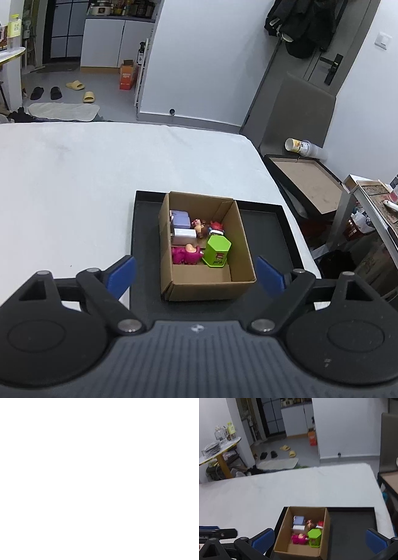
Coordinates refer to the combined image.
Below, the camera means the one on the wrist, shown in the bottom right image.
Need the closer of the open cardboard box at <325, 537> and the round table at <218, 453> to the camera.
[1] the round table
[2] the open cardboard box
2
Need the closer of the lilac box at <298, 520> and the green hexagonal tin at <314, 537> to the camera.
[1] the green hexagonal tin
[2] the lilac box
1
Need the closer of pixel <276, 466> and the black tray at <351, 524> to the camera.
[1] pixel <276, 466>
[2] the black tray at <351, 524>
2
Need the closer of pixel <210, 431> and pixel <258, 420> to the camera.
[1] pixel <210, 431>
[2] pixel <258, 420>
1
Need the closer of pixel <291, 556> and pixel <223, 462> to the camera.
[1] pixel <291, 556>
[2] pixel <223, 462>
1
Need the closer of pixel <312, 500> and pixel <330, 513> to the camera.
[1] pixel <312, 500>
[2] pixel <330, 513>
2
Tell me how far it is between the green hexagonal tin at <314, 537> and the open cardboard box at <325, 537>.
[1] 38 mm
[2] 21 mm
1
